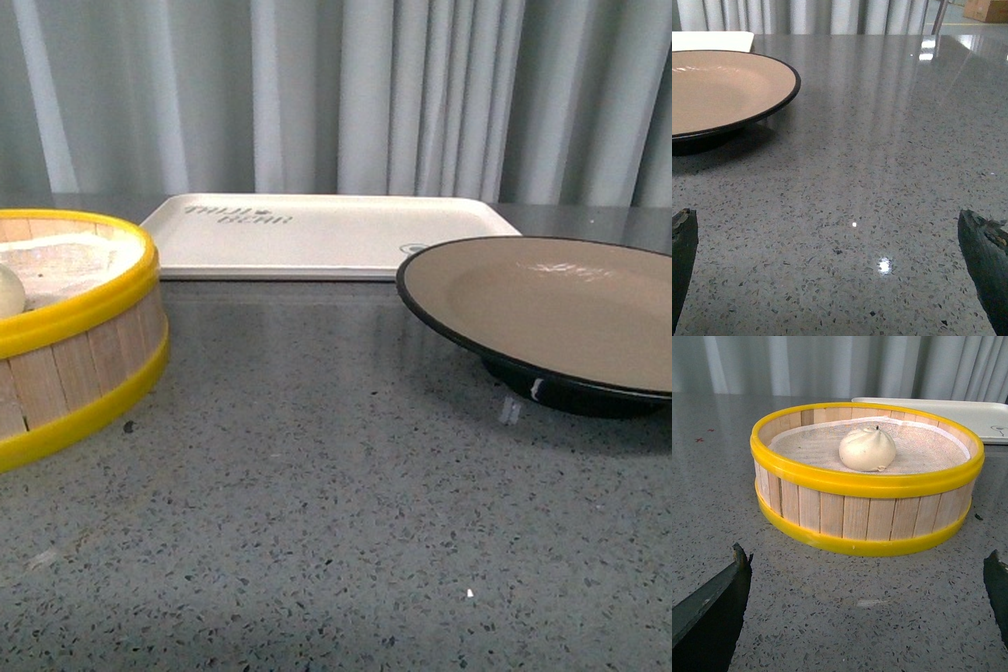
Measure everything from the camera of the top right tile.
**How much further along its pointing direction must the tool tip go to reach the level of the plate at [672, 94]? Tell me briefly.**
Something like 255 millimeters.

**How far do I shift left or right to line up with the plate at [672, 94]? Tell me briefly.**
Probably 141 millimeters left.

